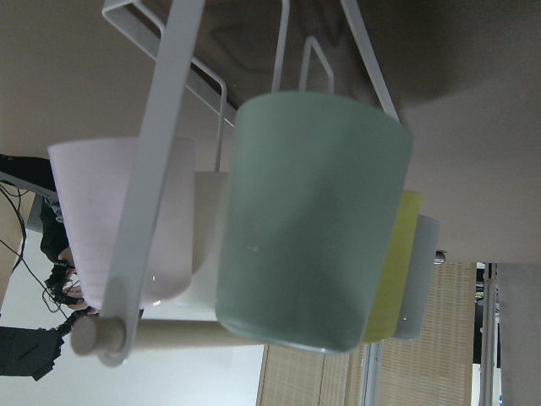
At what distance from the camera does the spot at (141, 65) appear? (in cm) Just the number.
28.8
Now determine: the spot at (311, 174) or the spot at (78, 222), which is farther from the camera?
spot at (78, 222)
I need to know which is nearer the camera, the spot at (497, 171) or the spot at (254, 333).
spot at (254, 333)
